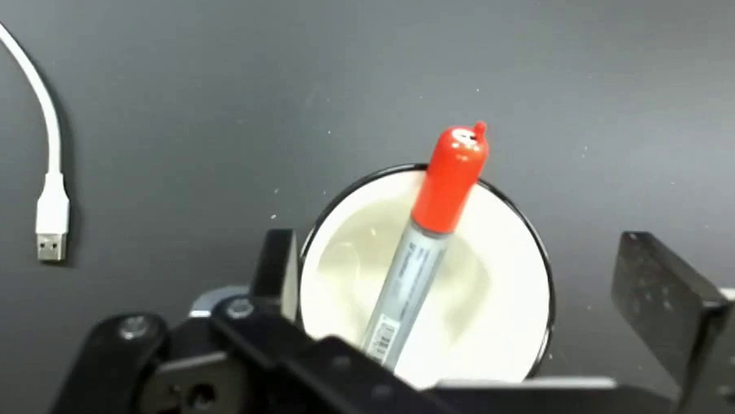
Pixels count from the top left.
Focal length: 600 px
- How far would I have to move to get from the spot at pixel <451, 330> to the marker at <427, 243> in a straight line?
- About 1.4 in
- Which is farther out, the spot at pixel <451, 330> or the spot at pixel <434, 6>?
- The spot at pixel <434, 6>
- If I'm looking through this camera, how far away is the cup at <506, 288>?
- About 8.2 in
